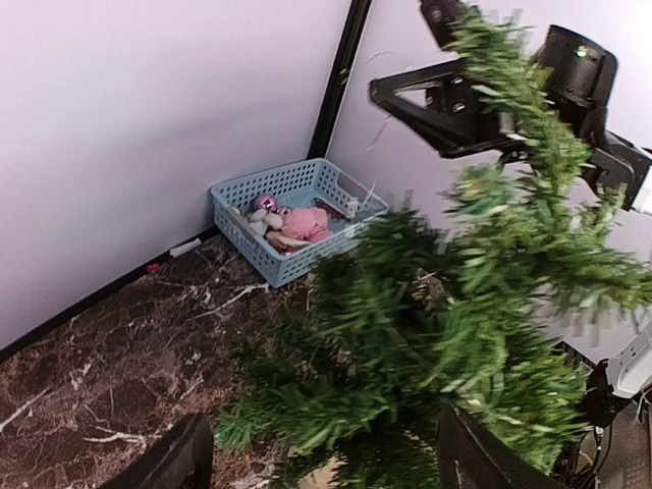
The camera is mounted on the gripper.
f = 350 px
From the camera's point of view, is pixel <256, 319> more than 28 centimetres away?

Yes.

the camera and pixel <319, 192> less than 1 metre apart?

Yes.

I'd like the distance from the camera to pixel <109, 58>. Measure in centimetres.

31.5 centimetres.

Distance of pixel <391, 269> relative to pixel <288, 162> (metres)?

0.654 metres.

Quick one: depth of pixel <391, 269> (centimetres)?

15.5 centimetres.

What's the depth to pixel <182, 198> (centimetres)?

56.1 centimetres.

